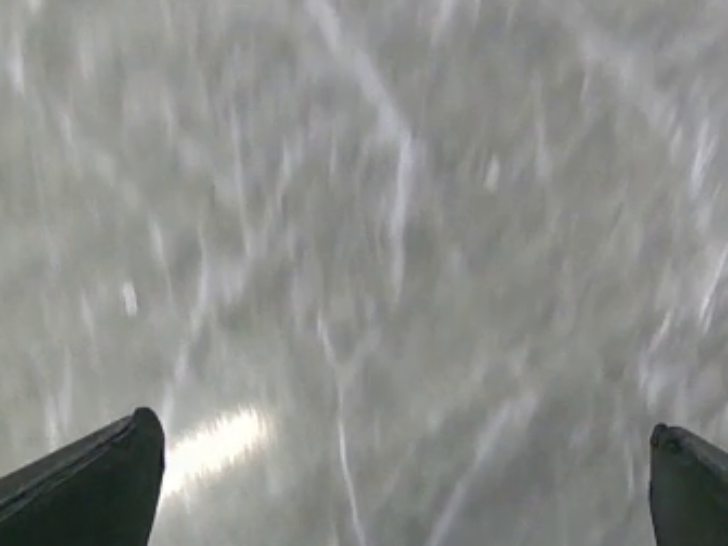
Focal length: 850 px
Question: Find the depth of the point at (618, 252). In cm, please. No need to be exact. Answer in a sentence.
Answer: It's about 40 centimeters away.

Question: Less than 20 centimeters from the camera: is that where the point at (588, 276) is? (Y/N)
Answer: N

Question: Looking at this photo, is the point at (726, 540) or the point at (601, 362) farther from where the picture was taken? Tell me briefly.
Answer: Probably the point at (601, 362).

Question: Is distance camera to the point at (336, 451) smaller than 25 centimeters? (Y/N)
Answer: N

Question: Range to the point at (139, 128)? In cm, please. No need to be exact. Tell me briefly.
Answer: Somewhere near 40 centimeters.

